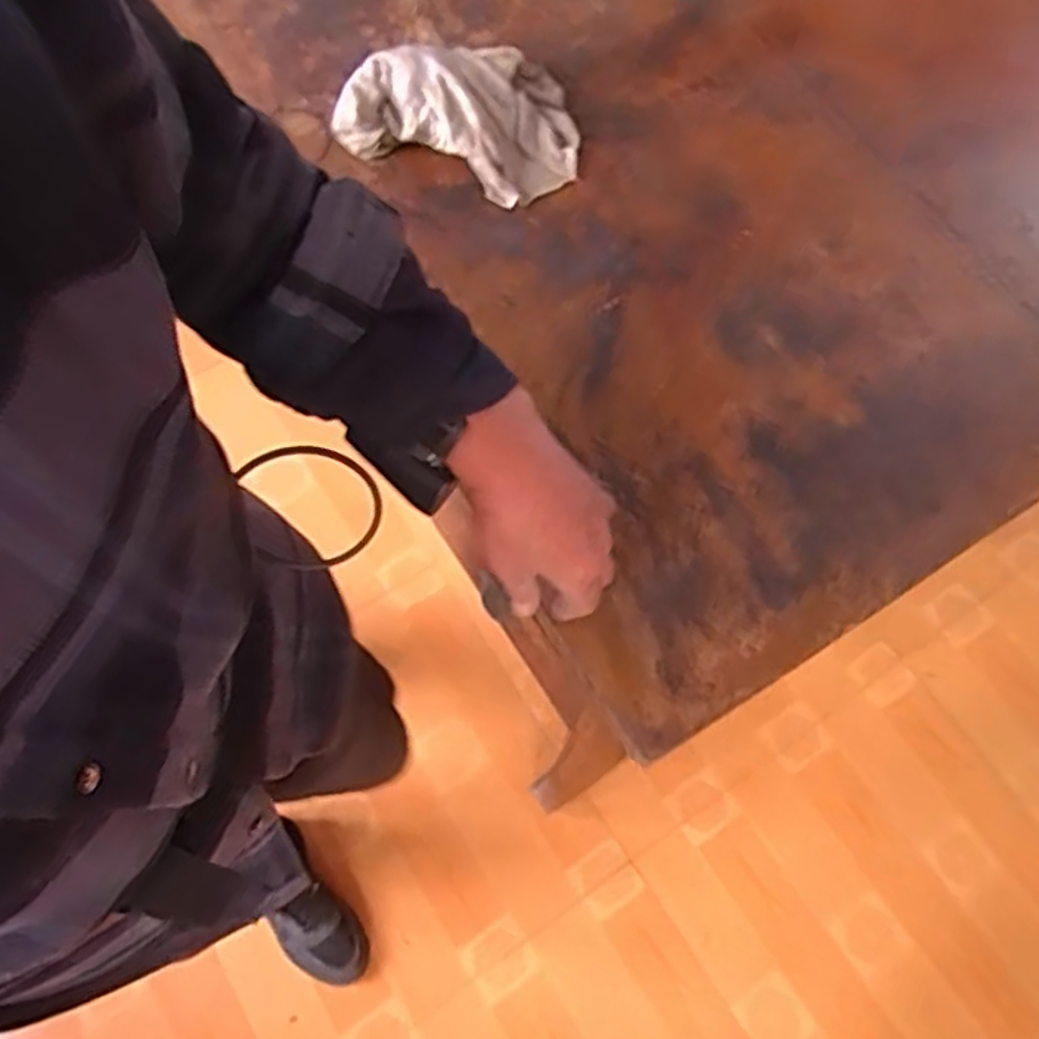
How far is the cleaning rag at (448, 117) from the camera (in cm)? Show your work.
Edges: (339, 92), (578, 175)
Physical size ~ 23.9 cm
Size in pixels = sqrt((578 - 339)**2 + (175 - 92)**2) = 253 px
Focal length ~ 850 px
Depth = focal length * physical size / size in pixels = 850 * 23.9 / 253 = 80.3 cm
